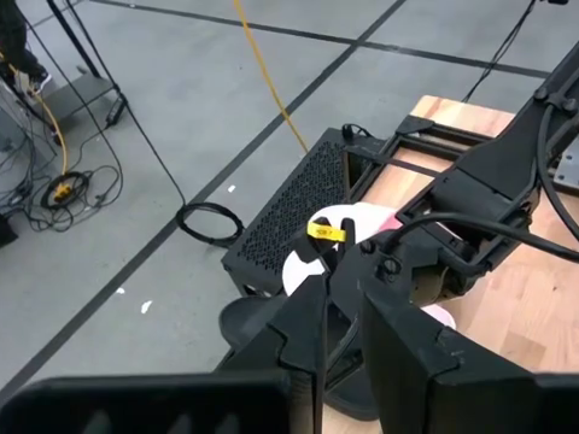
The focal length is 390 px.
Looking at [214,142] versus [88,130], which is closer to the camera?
[214,142]

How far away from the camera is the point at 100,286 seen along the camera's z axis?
183.8 cm

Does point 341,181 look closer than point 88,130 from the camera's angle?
Yes

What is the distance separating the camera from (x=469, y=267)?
0.284 meters

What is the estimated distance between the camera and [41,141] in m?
2.557

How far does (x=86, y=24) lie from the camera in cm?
402.4

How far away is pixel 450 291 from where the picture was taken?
1.038 ft

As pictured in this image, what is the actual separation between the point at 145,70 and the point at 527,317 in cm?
333.6

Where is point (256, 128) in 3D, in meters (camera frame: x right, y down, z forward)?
(-0.201, -0.544, 2.417)

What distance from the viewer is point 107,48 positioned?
3582mm

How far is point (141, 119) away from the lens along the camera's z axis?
8.928ft

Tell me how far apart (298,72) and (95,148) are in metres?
1.454

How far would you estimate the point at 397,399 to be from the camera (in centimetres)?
7.3

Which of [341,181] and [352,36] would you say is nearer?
[341,181]

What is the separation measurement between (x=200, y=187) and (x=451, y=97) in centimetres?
152.6

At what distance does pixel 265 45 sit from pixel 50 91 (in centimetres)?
168.7

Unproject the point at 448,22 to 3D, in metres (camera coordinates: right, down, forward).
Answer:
(1.152, -1.413, 2.783)

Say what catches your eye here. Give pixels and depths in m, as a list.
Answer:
- yellow tag (329,229): 0.397 m
